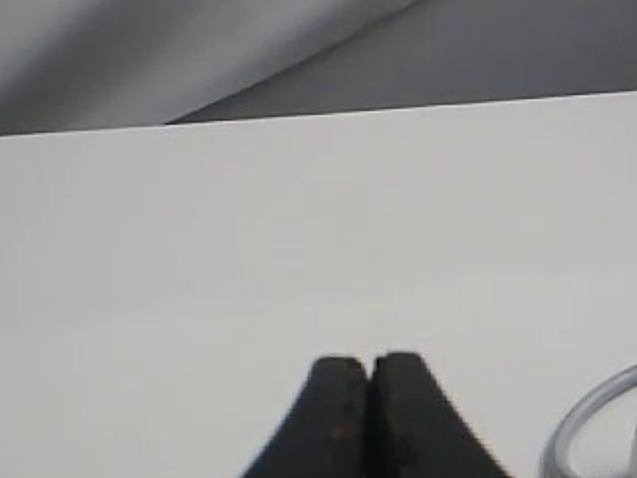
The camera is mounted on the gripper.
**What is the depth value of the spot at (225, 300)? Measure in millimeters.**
512 mm.

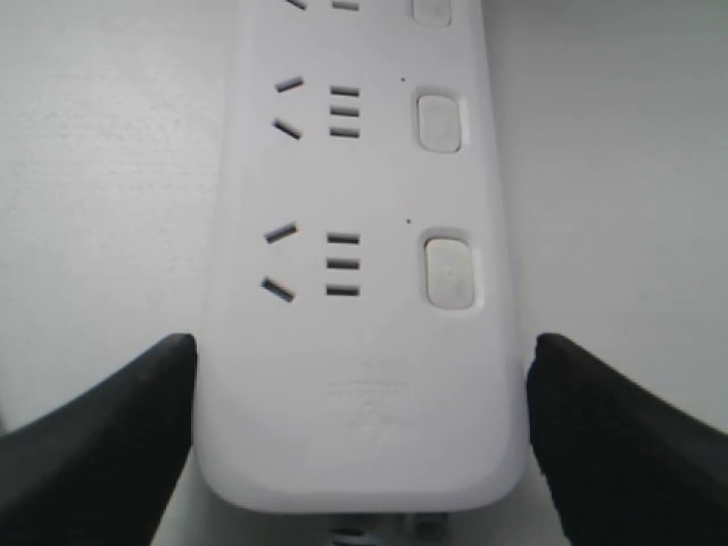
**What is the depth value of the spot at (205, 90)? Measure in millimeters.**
172 mm.

